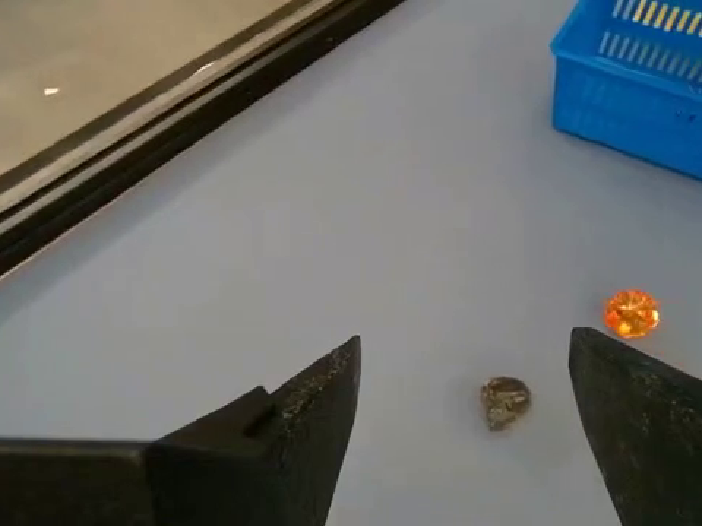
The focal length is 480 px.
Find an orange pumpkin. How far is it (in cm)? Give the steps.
Pixel: (633, 313)
Opposite edges: (603, 314), (658, 314)
Span in pixels = 658 − 603 = 55 px
True span ≈ 2.4 cm
Distance from the camera = focal length × true span ÷ span in pixels = 480 × 2.4 ÷ 55 = 20.9 cm
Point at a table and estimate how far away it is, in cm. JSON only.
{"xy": [231, 250], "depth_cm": 24.6}
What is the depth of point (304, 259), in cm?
24.4
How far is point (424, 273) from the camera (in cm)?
24.1
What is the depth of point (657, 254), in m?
0.252
